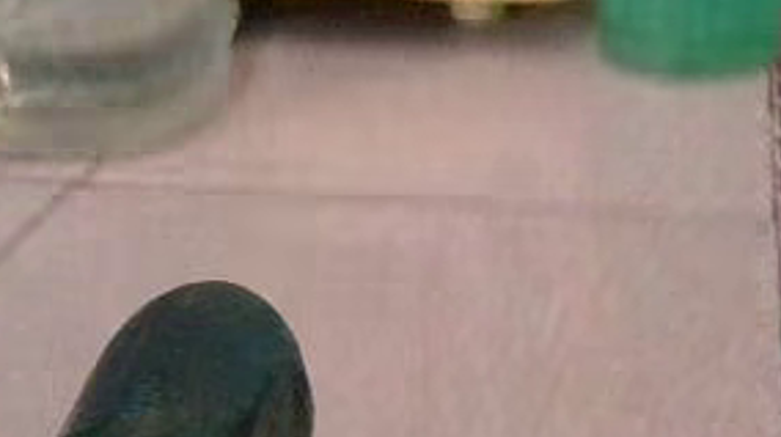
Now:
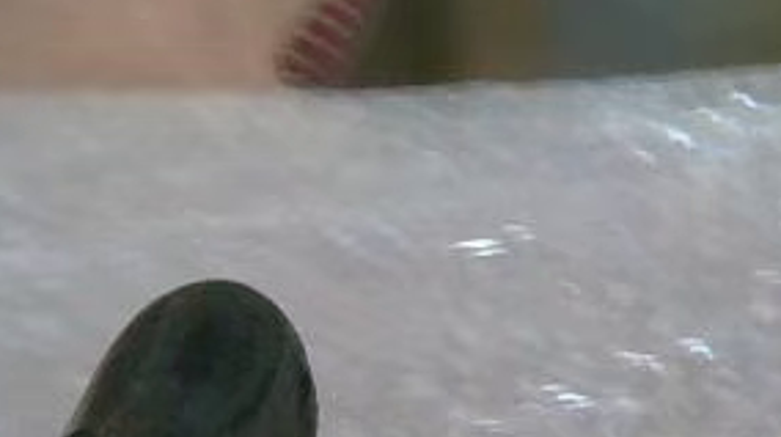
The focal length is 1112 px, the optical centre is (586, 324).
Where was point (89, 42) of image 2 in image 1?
[407, 330]
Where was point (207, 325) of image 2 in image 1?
on the gripper
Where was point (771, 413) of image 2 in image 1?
out of view
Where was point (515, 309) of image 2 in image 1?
out of view
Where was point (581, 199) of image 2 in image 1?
out of view
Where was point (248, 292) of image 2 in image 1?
on the gripper
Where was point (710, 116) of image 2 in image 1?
out of view
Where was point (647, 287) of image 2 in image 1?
out of view
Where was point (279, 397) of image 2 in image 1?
on the gripper
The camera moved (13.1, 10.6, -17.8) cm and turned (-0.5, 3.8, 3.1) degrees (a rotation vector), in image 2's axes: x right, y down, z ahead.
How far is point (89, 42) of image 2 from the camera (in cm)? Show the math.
Match in image 1: (407, 330)
Lens distortion: small
With the camera's turn undone = (407, 330) rotated by (0.5, -3.8, -3.1) degrees = (331, 332)
Disparity in y = 332 - 42 = 290 px
Pixels from centre = 332 - 324 = 8 px
Depth = (focal length · move down - pixels from centre · move ahead) / disparity = (1112 · 10.6 - 8 · (-17.8)) / 290 = (11787.2 - (-142.4)) / 290 = 11929.6 / 290 = 41.1 cm
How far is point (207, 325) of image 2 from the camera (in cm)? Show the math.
Match in image 1: it moves with the camera, so can't triangulate
Estimated depth ≈ 9.2 cm
